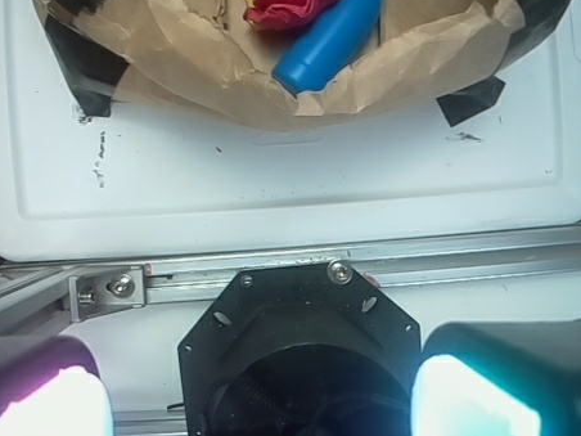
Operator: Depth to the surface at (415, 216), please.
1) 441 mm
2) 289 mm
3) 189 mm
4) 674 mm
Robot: 2
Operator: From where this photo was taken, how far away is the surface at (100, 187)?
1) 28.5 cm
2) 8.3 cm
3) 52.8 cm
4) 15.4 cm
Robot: 1
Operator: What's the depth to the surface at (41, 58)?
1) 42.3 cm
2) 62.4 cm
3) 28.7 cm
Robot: 3
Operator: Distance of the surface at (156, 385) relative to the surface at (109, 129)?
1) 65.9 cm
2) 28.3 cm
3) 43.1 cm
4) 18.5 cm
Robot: 4
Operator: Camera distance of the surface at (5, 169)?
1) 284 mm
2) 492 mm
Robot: 1
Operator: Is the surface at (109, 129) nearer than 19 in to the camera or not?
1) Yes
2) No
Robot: 1
